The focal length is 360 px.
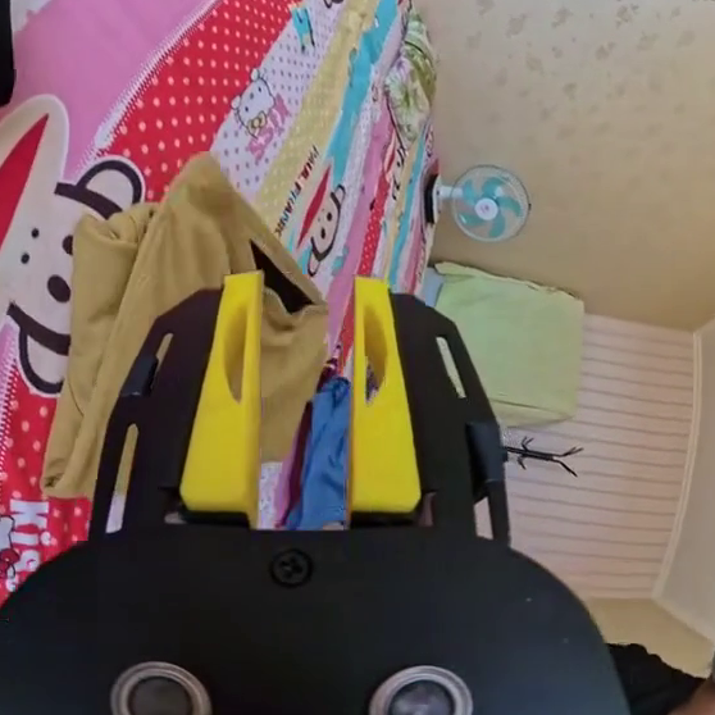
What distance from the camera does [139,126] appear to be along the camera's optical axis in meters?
0.253

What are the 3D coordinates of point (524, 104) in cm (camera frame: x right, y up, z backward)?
(77.4, 104.2, -123.4)

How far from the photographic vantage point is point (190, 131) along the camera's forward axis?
1.024ft

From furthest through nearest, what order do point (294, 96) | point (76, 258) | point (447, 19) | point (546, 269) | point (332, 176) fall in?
point (546, 269) > point (447, 19) > point (332, 176) > point (294, 96) > point (76, 258)

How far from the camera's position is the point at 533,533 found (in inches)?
102.04

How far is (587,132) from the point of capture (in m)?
1.260

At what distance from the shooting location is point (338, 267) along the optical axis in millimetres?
804

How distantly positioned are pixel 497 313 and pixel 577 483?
154.5 cm

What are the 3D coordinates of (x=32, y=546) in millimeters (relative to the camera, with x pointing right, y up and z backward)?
(-292, -201, -232)

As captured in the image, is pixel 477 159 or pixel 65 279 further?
pixel 477 159

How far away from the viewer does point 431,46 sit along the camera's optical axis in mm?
974

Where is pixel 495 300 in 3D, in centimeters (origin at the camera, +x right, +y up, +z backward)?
(106.2, 40.2, -266.2)

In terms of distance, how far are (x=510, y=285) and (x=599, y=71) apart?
1.816 m

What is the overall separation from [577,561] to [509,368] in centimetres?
174.6

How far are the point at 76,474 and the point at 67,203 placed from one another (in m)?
0.246

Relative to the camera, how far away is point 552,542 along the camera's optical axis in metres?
2.545

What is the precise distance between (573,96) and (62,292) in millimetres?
1774

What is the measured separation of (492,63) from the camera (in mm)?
1082

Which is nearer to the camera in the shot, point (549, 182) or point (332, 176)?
point (332, 176)

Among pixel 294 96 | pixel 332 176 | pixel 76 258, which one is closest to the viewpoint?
pixel 76 258

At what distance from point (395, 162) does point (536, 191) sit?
3.773ft

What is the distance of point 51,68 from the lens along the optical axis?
0.153 m
